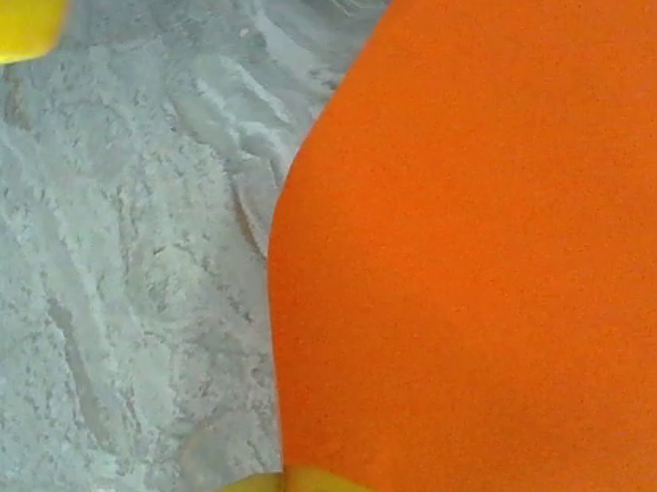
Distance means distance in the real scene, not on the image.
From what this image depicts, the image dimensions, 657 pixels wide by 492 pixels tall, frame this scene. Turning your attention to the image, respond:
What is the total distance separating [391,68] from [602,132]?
5.1cm

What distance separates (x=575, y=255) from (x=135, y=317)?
105mm

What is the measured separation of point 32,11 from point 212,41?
0.066m

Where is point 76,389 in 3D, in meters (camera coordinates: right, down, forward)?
(-0.065, 0.037, 0.153)

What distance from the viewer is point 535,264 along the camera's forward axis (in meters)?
0.133

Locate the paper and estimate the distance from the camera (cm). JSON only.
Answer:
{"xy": [527, 236], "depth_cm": 13.6}

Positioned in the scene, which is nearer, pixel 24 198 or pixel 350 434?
pixel 350 434

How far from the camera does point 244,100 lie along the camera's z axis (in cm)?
17.0

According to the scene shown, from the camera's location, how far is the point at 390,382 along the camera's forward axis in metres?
0.133

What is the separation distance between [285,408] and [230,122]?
7.9 centimetres

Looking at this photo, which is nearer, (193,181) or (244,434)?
(244,434)

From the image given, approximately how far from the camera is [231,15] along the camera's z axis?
181mm

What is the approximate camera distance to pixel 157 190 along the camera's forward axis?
167mm

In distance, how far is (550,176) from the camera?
5.48 inches

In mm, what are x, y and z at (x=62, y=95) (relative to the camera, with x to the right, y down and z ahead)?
(-83, -47, 187)

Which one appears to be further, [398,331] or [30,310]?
[30,310]

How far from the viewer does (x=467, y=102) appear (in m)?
0.149

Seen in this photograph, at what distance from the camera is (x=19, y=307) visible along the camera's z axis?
0.541 feet
